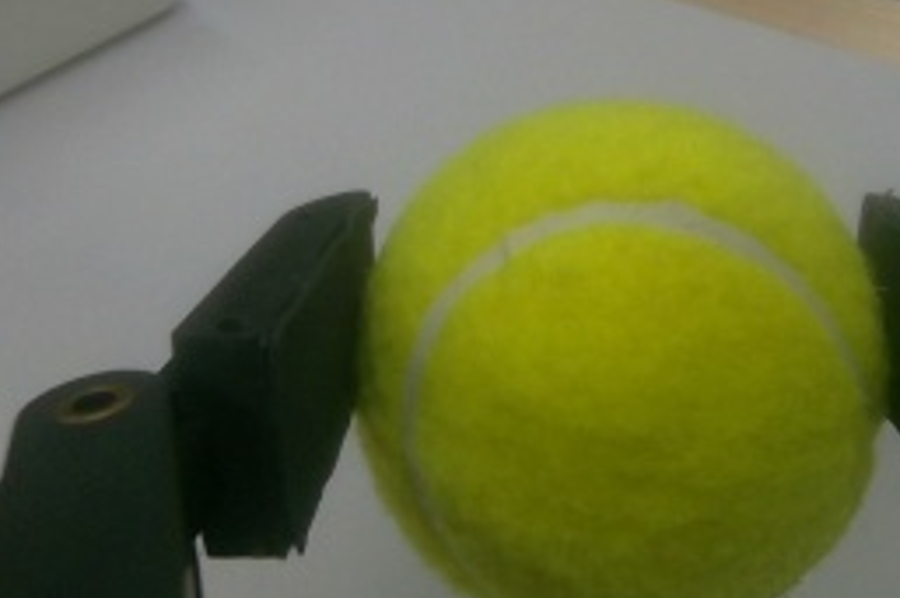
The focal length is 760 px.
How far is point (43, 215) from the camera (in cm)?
24.6
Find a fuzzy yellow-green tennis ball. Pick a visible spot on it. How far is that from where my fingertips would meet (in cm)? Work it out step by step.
Where the fingertips would meet: at (605, 232), depth ≈ 11.2 cm
Fuzzy yellow-green tennis ball: at (625, 361), depth ≈ 7.1 cm
Ahead = object depth − fingertip depth = 7.1 − 11.2 = -4.1 cm
Right of the fingertips ≈ -0.1 cm
Down from the fingertips ≈ 1.0 cm
Total distance = √(ahead² + right² + down²) = √((-4.1)² + (-0.1)² + 1.0²) = 4.2 cm
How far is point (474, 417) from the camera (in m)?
0.073
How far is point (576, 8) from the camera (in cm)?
33.7
